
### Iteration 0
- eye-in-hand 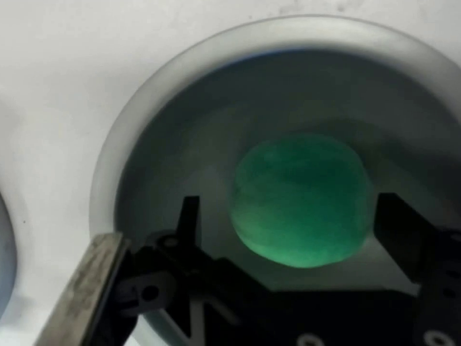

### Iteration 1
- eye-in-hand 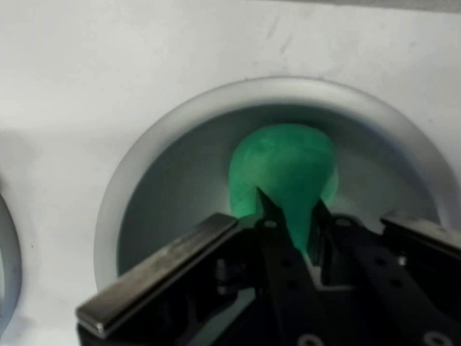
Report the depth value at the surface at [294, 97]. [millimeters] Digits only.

156

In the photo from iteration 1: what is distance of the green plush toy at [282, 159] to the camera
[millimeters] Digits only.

149

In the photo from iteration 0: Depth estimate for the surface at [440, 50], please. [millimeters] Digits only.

131

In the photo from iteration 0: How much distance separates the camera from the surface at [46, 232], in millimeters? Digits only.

164

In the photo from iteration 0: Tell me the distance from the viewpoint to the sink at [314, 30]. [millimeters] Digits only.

129

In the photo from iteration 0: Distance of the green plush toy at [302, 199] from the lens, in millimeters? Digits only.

133

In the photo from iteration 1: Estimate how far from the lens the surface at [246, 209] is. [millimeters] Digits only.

157

